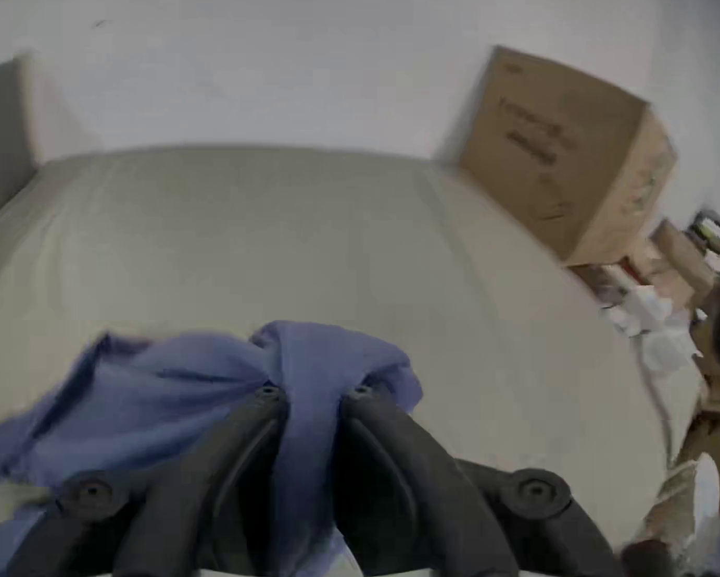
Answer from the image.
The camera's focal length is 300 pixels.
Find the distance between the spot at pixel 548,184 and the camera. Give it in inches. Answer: The spot at pixel 548,184 lies at roughly 28.7 in from the camera.
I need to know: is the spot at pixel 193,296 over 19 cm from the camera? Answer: yes
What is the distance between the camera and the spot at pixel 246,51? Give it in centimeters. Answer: From the viewpoint of this photo, the spot at pixel 246,51 is 57.5 cm away.
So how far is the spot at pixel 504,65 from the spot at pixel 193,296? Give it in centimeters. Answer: From the spot at pixel 504,65 to the spot at pixel 193,296 it is 114.7 cm.
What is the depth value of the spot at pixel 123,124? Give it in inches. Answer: The range from the camera to the spot at pixel 123,124 is 22.3 in.
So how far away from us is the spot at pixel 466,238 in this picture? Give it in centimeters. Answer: The range from the camera to the spot at pixel 466,238 is 66.5 cm.
